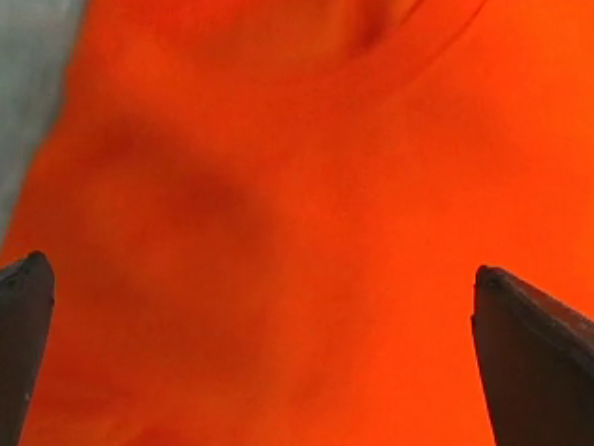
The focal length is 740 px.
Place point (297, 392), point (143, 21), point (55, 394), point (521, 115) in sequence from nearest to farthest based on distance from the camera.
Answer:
point (143, 21) < point (55, 394) < point (297, 392) < point (521, 115)

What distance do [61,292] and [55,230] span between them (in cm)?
2.1

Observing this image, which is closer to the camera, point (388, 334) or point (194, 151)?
point (194, 151)

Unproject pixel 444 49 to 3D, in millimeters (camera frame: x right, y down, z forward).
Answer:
(58, -68, 287)

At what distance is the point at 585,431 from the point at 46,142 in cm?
18.9

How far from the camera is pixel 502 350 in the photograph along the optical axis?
130 mm

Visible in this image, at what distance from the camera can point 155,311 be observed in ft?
0.855

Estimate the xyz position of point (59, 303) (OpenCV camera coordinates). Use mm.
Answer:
(-79, 27, 244)

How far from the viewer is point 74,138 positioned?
0.233 metres

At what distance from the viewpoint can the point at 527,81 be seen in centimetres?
31.1

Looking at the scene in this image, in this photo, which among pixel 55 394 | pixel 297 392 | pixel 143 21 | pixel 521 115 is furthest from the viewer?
pixel 521 115

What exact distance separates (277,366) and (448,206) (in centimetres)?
9.7

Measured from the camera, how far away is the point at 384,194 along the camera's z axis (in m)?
0.293

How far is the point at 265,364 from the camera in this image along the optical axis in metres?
0.286

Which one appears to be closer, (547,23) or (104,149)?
(104,149)

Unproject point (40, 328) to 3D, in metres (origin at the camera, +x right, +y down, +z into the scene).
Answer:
(-0.050, 0.021, 0.145)

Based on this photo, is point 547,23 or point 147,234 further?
point 547,23

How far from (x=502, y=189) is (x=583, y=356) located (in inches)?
9.29

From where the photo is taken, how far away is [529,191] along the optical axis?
1.089 feet

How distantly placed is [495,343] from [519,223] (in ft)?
0.691

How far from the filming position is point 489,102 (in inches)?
12.05

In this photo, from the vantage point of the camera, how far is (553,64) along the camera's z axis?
315 mm

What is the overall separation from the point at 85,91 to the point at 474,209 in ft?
0.564
